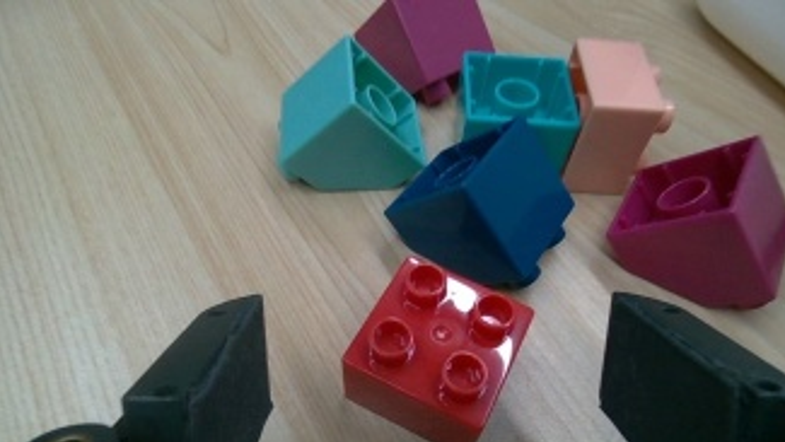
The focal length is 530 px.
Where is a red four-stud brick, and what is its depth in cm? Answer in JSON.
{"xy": [435, 351], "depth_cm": 10.9}
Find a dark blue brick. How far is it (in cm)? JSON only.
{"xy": [484, 211], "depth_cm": 12.0}
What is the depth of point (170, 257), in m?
0.141
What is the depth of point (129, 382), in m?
0.121
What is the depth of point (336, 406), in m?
0.120
